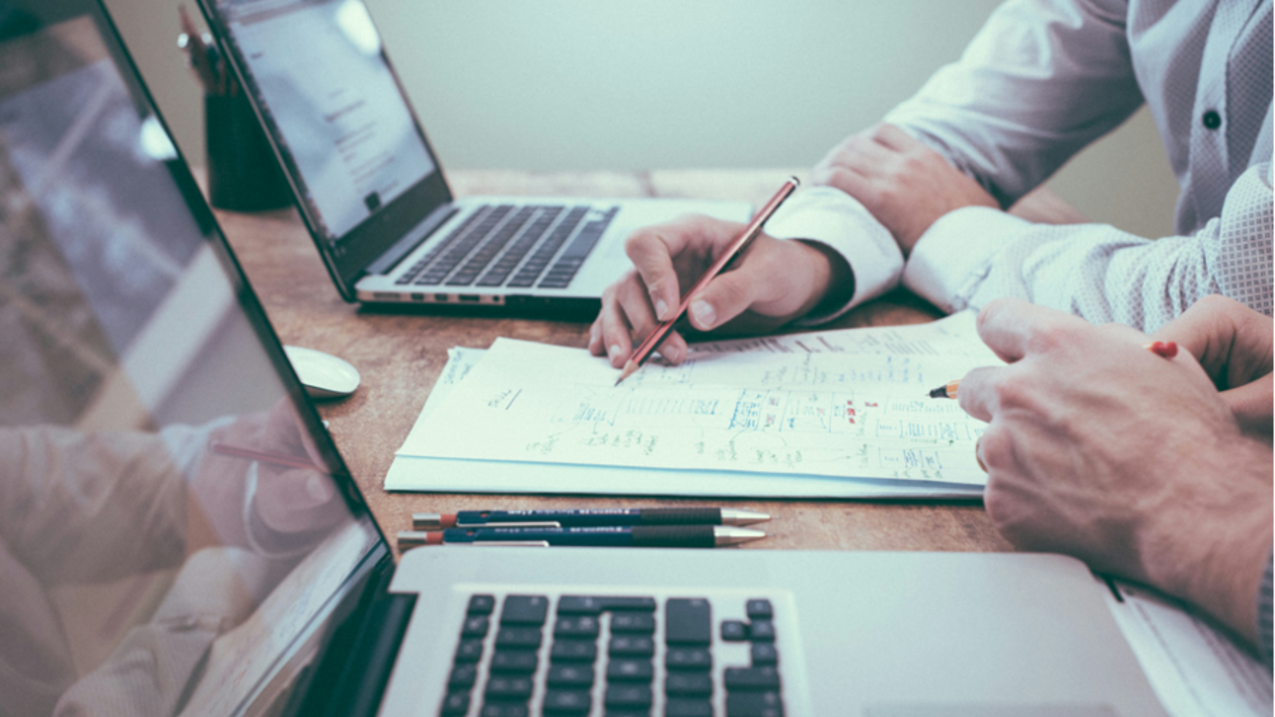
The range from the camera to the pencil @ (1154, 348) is 12.2 inches.
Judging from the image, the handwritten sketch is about 10.9 inches long.
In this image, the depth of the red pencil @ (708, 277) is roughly 18.0 inches.
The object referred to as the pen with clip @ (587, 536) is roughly 5.4 inches long.
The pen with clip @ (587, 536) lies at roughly 12.1 inches from the camera.
